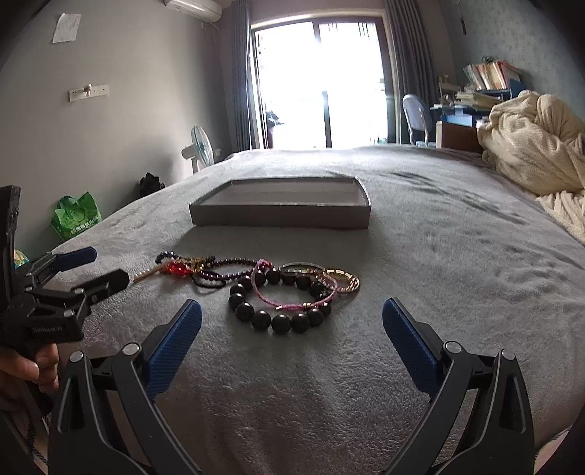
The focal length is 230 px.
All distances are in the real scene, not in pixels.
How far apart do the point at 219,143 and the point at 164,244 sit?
254.1 cm

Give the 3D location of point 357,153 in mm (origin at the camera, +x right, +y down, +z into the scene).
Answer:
(328, -422, 1006)

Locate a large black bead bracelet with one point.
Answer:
(280, 318)

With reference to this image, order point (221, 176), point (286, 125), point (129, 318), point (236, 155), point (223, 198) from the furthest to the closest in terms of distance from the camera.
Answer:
1. point (286, 125)
2. point (236, 155)
3. point (221, 176)
4. point (223, 198)
5. point (129, 318)

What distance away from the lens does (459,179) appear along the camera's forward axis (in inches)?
23.30

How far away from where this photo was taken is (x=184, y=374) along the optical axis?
0.118 metres

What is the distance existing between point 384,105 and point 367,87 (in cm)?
31.6

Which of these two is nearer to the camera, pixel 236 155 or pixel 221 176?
pixel 221 176

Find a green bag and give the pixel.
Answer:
(75,216)

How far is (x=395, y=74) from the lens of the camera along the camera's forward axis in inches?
70.65

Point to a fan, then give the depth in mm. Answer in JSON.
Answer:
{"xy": [199, 146], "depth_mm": 1764}

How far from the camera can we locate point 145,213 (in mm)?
467

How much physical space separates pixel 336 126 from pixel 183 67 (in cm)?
198.9

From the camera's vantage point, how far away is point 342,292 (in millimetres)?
205

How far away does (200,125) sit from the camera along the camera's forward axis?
2.075 m

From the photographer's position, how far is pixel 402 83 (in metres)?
1.772

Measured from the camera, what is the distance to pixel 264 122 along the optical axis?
274.3 cm

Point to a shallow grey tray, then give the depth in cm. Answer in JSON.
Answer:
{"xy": [280, 216], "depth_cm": 33.4}

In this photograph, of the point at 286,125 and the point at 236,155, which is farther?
the point at 286,125

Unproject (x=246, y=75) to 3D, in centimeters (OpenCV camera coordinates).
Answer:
(-52.2, -197.7, 214.3)

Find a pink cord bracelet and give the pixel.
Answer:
(293, 303)

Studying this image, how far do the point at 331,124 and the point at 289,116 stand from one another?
0.657m
